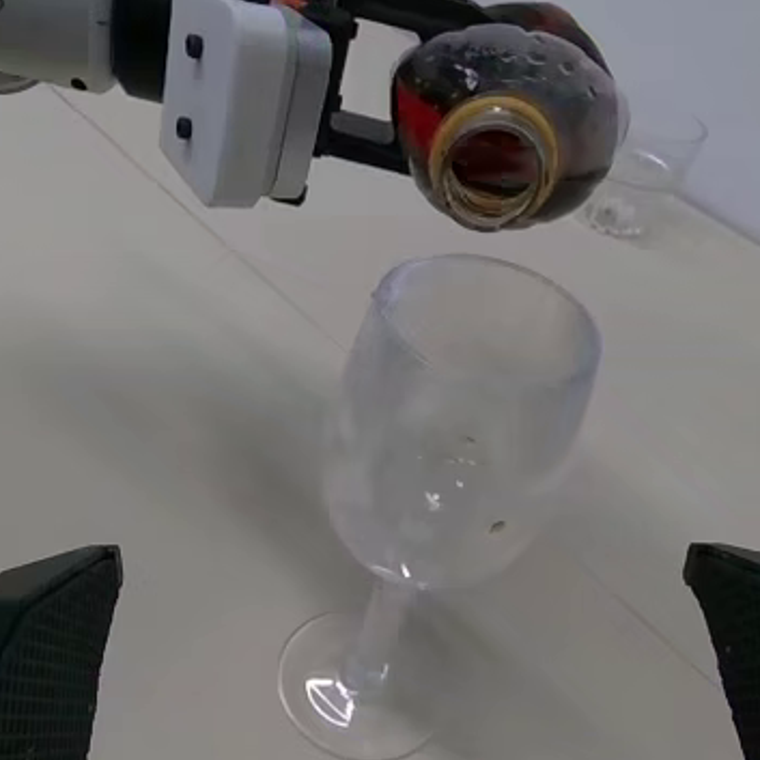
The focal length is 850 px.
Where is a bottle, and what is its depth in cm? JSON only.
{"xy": [509, 113], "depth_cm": 20.5}
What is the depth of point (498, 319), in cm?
22.3
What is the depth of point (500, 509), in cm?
22.3
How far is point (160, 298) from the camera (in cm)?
48.5
